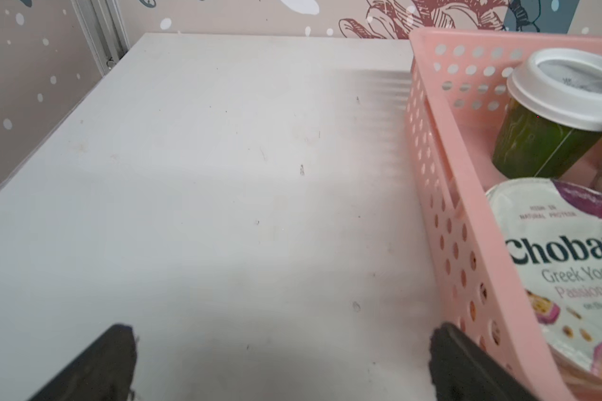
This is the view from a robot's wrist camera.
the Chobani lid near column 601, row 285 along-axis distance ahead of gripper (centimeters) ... 4
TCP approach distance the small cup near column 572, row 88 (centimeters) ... 13
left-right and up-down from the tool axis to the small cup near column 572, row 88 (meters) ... right by 0.18, up by 0.03
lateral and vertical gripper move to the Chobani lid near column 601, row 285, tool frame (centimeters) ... right by 14, down by 2
